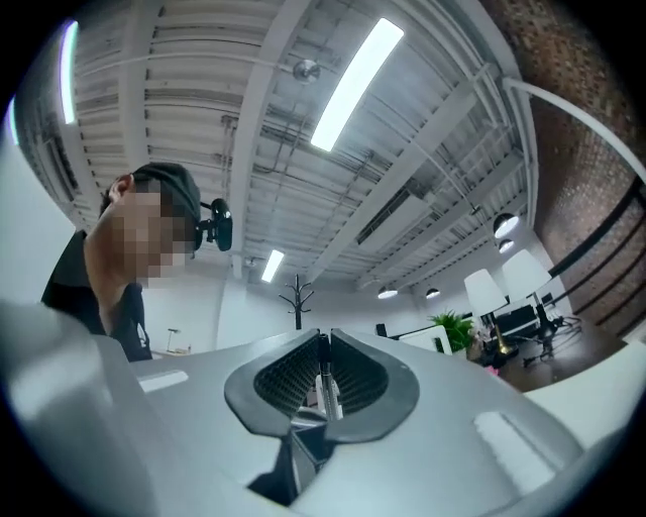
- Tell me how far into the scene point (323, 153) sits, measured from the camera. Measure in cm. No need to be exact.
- around 183 cm
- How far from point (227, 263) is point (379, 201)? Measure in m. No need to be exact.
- around 3.90 m
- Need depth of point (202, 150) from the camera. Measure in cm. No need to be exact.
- around 147 cm
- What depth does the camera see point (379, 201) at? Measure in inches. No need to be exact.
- around 90 in
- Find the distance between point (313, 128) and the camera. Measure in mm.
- around 1534 mm
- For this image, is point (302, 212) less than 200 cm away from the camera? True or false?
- false
